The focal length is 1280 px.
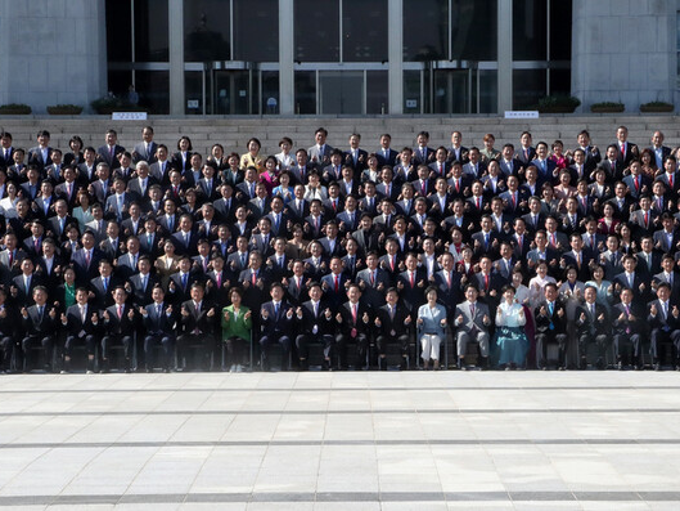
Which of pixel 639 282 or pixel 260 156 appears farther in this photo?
pixel 260 156

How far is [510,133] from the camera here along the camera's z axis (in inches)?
1020

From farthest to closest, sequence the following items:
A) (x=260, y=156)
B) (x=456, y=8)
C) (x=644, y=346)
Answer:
(x=456, y=8), (x=260, y=156), (x=644, y=346)

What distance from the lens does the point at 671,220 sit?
59.7 ft

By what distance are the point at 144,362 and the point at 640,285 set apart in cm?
685

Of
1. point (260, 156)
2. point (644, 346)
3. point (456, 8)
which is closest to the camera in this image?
point (644, 346)

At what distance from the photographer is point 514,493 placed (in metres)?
8.67

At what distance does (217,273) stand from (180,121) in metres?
9.39

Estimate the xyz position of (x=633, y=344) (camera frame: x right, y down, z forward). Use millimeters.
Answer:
(3969, 1201, 17275)

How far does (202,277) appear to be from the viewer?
58.1 feet

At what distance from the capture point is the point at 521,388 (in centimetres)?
1485

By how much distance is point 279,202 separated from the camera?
60.8 ft

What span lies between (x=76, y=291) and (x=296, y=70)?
22728mm

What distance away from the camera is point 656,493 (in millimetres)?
8621

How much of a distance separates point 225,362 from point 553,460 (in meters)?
8.35

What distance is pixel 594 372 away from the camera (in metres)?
16.8

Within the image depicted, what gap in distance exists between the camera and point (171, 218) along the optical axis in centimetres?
1873

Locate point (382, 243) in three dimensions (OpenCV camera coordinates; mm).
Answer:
(611, -167, 18388)

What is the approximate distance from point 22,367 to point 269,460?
8265 mm

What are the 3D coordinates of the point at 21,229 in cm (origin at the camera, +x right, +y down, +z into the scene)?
(-464, -37, 1864)

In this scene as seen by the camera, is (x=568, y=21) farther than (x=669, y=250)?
Yes

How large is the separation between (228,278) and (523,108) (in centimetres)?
2276

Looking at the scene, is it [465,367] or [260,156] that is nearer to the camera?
[465,367]
